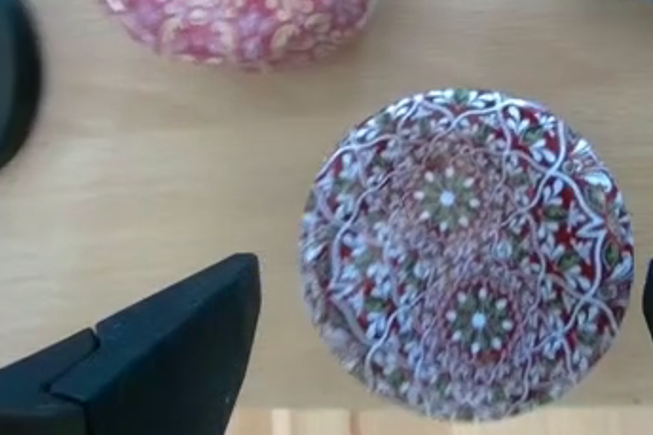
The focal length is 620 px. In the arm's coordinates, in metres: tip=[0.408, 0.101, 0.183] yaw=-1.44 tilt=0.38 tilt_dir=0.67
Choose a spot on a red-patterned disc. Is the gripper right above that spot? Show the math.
Red-patterned disc: pixel (466, 244)
Where the gripper would land: (451, 278)
Offset right in the image ≈ 0.003 m
Offset up in the image ≈ 0.006 m
Image right, in the arm's axes = (cos(yaw), sin(yaw)) = (cos(-1.44), sin(-1.44)) = (0.130, -0.991)
Image up, in the arm's axes = (-sin(yaw), cos(yaw)) = (0.991, 0.130)
Move = offset right × image right + offset up × image up = 0.003 × (0.130, -0.991) + 0.006 × (0.991, 0.130) = (0.006, -0.002) m
New position = tip + move = (0.408, 0.101) + (0.006, -0.002) = (0.414, 0.099) m
Length of the move = √(0.006² + (-0.002)²) = 0.006 m
Lined up (within 0.02 m)? 0.006 < 0.02, so yes
